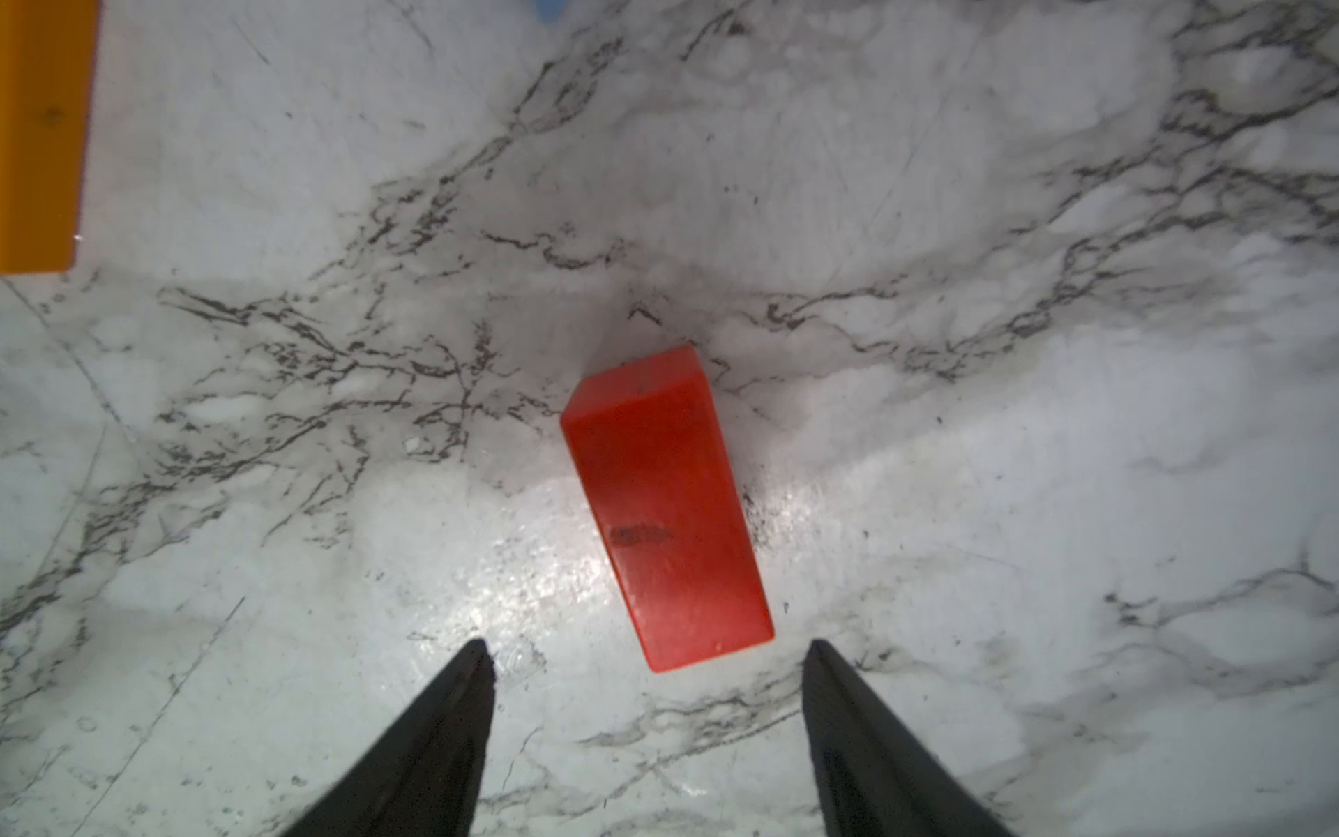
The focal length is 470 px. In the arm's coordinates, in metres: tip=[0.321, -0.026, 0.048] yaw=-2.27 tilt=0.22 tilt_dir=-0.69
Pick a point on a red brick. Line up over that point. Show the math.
Red brick: pixel (663, 508)
Where the gripper would land: (645, 639)
Offset right in the picture: about 0.004 m
Offset up in the picture: about 0.029 m
Picture right, in the arm's axes = (cos(yaw), sin(yaw)) = (cos(-2.27), sin(-2.27)) = (-0.644, -0.765)
Picture up, in the arm's axes = (-sin(yaw), cos(yaw)) = (0.765, -0.644)
Move = offset right * picture right + offset up * picture up = 0.004 * (-0.644, -0.765) + 0.029 * (0.765, -0.644) = (0.020, -0.022) m
Target = tip + move = (0.321, -0.026) + (0.020, -0.022) = (0.341, -0.048) m
Distance to move = sqrt(0.020^2 + (-0.022)^2) = 0.030 m
Lined up to begin with (within 0.02 m)? 0.030 >= 0.02, so no
